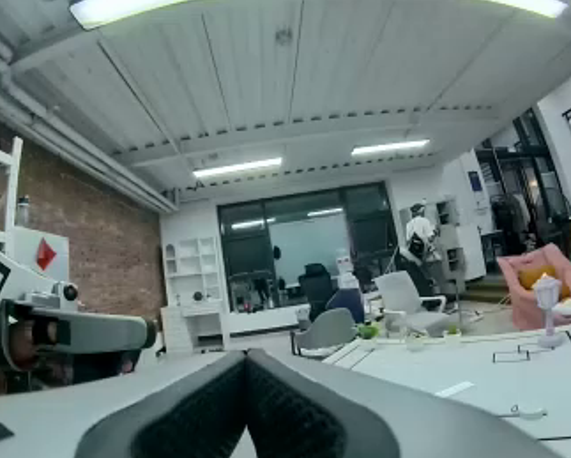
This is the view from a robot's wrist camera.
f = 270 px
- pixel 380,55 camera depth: 2.32 metres.
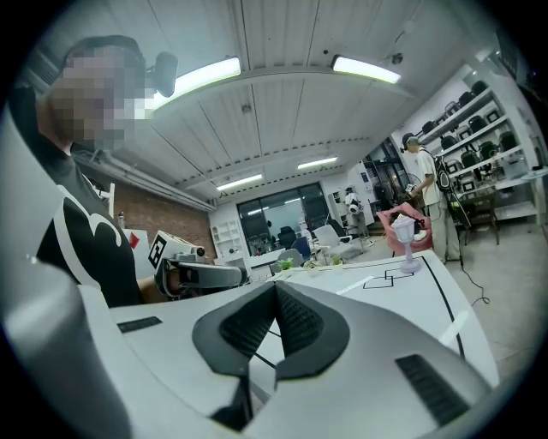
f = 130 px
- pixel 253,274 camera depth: 3.73 metres.
